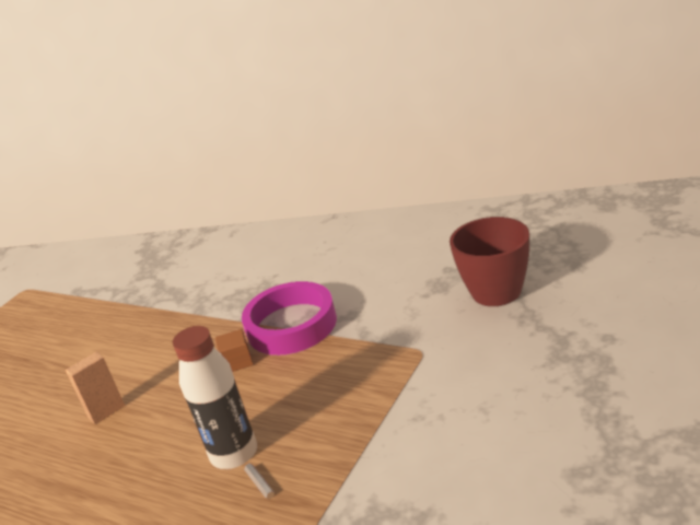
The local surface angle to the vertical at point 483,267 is 6°.
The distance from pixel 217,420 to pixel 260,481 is 60 mm.
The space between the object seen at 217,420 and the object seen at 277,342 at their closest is 108 mm.
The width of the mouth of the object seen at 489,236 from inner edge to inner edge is 70 mm.
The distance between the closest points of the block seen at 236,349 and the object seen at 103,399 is 99 mm.
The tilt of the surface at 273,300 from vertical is 0°.
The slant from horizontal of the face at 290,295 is 90°.
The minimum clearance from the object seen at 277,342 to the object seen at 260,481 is 150 mm.
